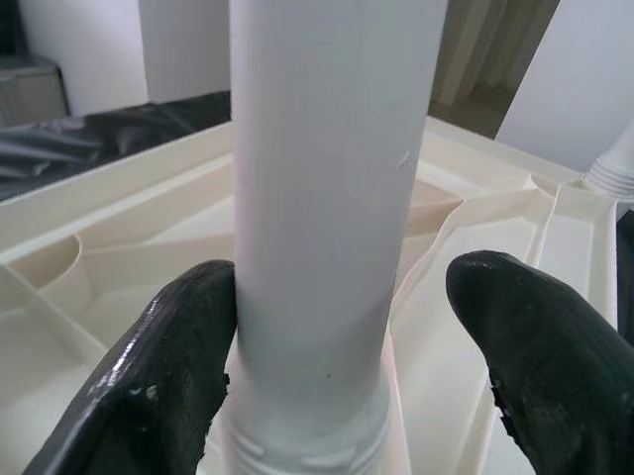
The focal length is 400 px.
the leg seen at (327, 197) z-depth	66 mm
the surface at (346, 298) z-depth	76 mm
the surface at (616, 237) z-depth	337 mm
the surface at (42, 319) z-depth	176 mm
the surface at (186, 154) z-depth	323 mm
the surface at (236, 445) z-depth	94 mm
